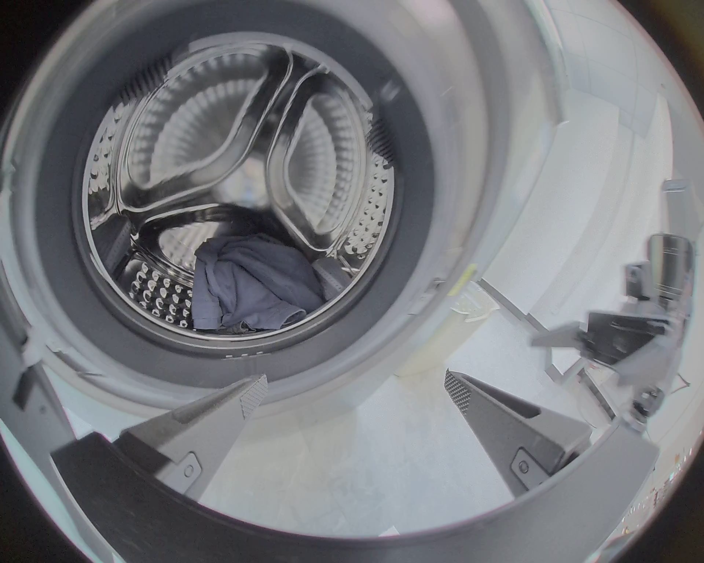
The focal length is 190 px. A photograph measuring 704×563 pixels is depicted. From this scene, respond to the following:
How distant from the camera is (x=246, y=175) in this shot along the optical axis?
272 mm

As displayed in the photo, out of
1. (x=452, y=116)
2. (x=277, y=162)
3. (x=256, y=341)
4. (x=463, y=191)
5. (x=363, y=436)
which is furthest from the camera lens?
(x=363, y=436)

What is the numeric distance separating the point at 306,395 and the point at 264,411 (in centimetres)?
7.2

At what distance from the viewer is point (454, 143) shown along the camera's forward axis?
97mm

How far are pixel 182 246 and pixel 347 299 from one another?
1.169ft

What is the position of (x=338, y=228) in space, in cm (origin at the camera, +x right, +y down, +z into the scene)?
(-2.9, -12.4, 44.1)

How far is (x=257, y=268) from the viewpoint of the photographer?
27.6 centimetres

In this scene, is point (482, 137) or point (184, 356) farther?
point (184, 356)

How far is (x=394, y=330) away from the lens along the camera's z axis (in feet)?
0.779

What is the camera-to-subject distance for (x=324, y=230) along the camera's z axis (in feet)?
1.432

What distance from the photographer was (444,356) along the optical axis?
689 mm

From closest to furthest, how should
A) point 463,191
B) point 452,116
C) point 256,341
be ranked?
point 452,116
point 463,191
point 256,341

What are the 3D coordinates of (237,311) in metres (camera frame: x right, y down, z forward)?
(-0.161, 0.043, 0.242)

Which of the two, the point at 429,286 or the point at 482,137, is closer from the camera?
the point at 482,137

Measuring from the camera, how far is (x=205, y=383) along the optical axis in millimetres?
157

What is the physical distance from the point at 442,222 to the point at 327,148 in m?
0.307

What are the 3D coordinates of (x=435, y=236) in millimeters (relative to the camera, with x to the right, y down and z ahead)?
(71, -37, 150)

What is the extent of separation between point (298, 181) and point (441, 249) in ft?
0.972

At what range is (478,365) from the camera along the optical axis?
834mm

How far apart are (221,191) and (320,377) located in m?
0.340

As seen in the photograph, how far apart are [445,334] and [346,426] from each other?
1.257ft

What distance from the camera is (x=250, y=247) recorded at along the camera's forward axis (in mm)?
287

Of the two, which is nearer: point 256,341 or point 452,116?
point 452,116
